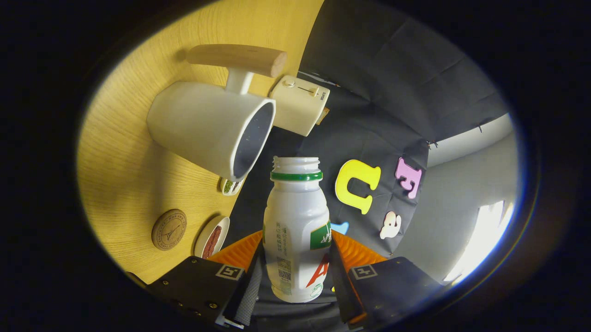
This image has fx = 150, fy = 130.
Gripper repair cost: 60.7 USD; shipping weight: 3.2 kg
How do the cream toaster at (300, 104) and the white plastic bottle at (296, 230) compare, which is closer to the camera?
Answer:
the white plastic bottle
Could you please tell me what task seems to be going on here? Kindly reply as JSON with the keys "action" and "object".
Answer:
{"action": "gripping", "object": "bottle"}
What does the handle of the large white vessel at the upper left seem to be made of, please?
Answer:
The handle seems to be made of wood.
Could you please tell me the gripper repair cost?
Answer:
60.7 USD
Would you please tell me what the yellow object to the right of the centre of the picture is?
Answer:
It is a yellow letter U.
